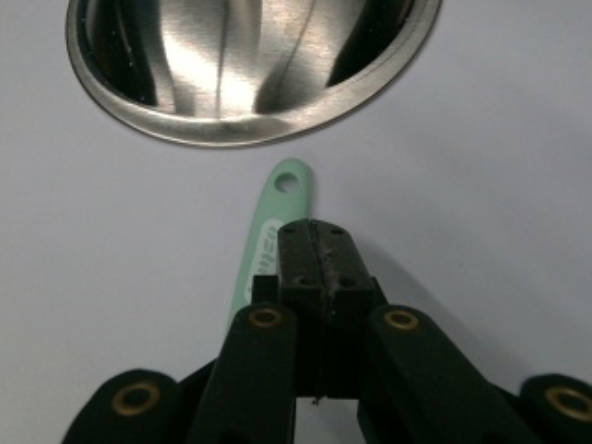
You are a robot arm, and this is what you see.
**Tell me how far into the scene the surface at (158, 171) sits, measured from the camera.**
roughly 13.5cm

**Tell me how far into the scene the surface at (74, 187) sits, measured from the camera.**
roughly 13.7cm

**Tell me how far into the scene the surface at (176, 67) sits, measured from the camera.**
roughly 14.8cm

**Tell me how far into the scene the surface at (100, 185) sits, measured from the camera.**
roughly 13.6cm

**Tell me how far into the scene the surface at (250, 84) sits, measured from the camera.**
roughly 14.3cm

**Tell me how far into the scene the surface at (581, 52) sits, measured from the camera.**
roughly 13.4cm

